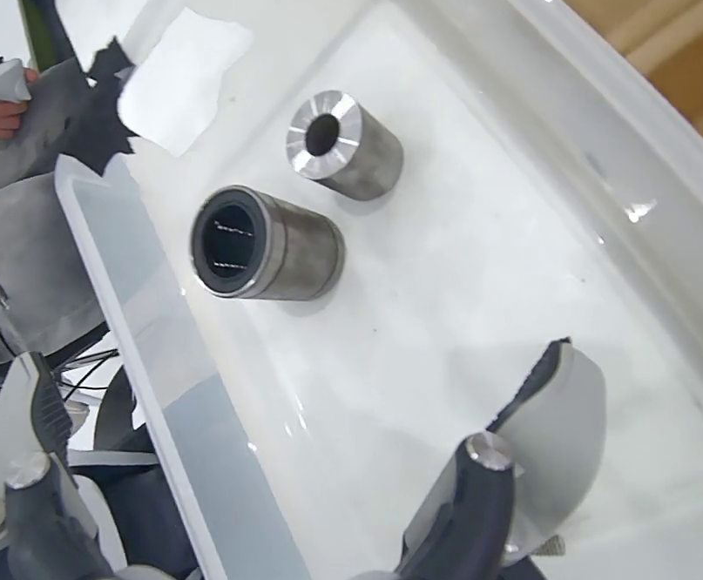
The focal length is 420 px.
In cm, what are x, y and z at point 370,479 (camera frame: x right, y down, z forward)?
(1.0, 10.4, 22.5)

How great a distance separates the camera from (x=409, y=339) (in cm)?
22.0

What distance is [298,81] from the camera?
0.843ft

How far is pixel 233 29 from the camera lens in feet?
0.666

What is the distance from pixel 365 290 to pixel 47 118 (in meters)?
0.539

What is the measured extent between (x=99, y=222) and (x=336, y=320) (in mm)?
140

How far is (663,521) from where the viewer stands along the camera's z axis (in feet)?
0.559

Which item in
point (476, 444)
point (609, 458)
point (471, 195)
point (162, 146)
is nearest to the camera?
point (476, 444)

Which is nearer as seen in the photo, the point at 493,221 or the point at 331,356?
the point at 493,221

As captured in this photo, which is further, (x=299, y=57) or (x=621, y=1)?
(x=299, y=57)

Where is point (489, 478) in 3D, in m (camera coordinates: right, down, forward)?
(0.026, 0.036, 0.082)

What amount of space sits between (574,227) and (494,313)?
0.156 feet

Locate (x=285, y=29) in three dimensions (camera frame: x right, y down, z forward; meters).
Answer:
(-0.042, -0.161, 0.263)

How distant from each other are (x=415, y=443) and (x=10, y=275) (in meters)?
0.551

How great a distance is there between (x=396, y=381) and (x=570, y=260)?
95mm

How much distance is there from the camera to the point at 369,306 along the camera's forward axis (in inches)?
9.07

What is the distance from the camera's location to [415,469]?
215mm

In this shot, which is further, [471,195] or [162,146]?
[162,146]

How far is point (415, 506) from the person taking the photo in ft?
0.702

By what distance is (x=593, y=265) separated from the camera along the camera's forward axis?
0.187 meters

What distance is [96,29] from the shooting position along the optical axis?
0.359 meters

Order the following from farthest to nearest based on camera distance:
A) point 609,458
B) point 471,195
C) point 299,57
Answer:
point 299,57, point 471,195, point 609,458

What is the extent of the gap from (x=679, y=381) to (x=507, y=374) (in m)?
0.061
